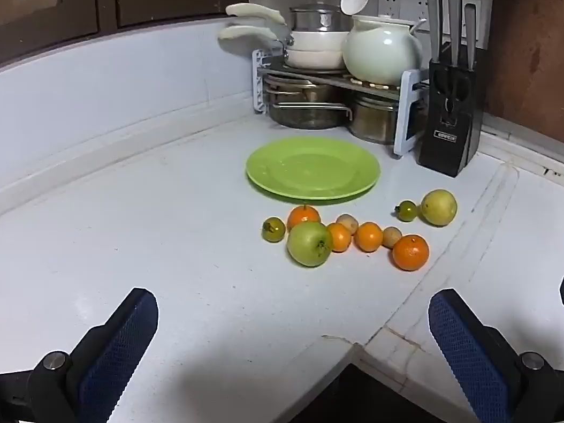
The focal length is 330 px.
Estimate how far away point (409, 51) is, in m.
0.53
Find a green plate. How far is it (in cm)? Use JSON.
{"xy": [304, 168], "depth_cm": 56.3}
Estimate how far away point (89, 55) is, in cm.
49.3
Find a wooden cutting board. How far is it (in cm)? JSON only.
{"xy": [539, 45], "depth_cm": 45.5}
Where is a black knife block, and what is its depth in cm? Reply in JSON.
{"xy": [456, 89], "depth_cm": 46.9}
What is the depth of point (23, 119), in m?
0.44
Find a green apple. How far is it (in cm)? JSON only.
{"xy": [310, 239], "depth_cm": 34.9}
